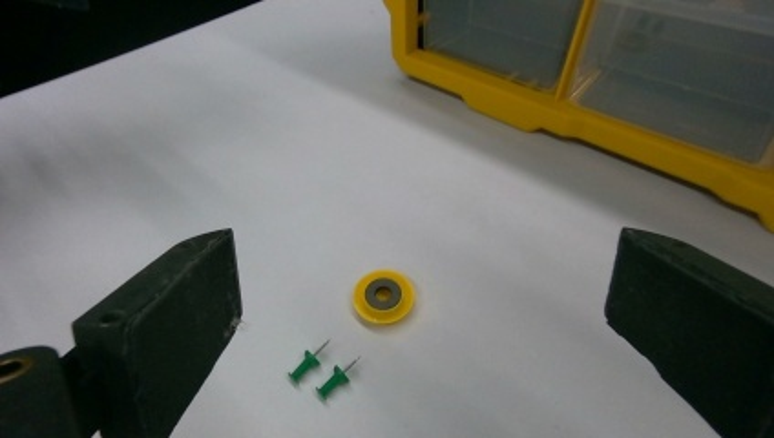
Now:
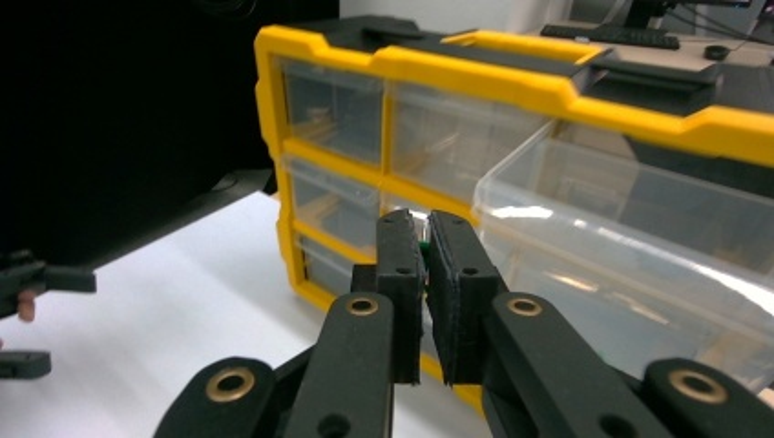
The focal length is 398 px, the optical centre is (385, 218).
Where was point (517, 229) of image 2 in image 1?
out of view
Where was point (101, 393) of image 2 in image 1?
[129, 190]
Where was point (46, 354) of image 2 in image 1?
out of view
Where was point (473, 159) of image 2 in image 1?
out of view
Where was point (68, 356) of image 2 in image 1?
[83, 148]
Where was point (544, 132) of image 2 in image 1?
out of view
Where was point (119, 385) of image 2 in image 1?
[154, 182]
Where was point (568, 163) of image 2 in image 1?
out of view
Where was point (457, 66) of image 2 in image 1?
out of view
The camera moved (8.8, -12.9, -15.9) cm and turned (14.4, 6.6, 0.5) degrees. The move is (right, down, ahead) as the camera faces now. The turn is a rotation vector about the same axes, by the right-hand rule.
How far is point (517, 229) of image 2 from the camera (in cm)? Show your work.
Same point in image 1: out of view, so can't triangulate
Estimated depth ≈ 16.0 cm
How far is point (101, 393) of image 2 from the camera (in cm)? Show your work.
Same point in image 1: (129, 190)
Lens distortion: small
With the camera's turn undone = (129, 190) rotated by (-14.4, -6.6, -0.5) degrees = (54, 296)
Parallax in y = 296 - 393 = -97 px
Pixels from centre = 296 - 218 = 78 px
Depth = (focal length × move down - pixels from centre × move ahead) / parallax = (398 × (-12.9) - 78 × (-15.9)) / (-97) = (-5134.2 - (-1240.2)) / (-97) = -3894 / (-97) = 40.1 cm
